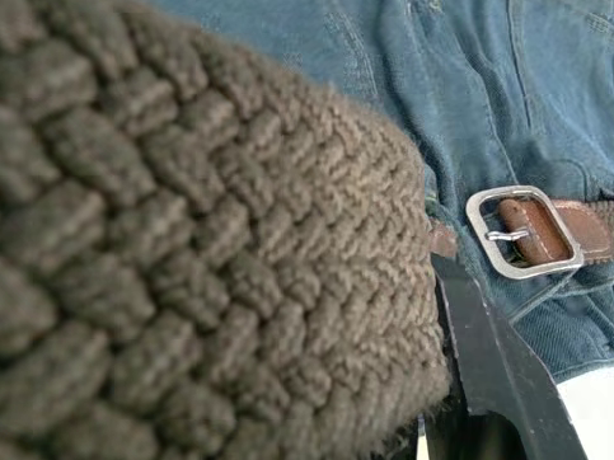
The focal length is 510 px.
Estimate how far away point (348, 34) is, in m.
0.206
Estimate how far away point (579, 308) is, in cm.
22.3
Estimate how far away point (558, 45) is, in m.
0.365
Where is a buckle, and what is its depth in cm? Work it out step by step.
Pixel: (486, 236)
Opposite edges: (502, 187), (545, 274)
Span in pixels = √((545 − 502)² + (274 − 187)²) = 97 px
Real span ≈ 4.2 cm
Depth = focal length × real span ÷ span in pixels = 510 × 4.2 ÷ 97 = 22.1 cm
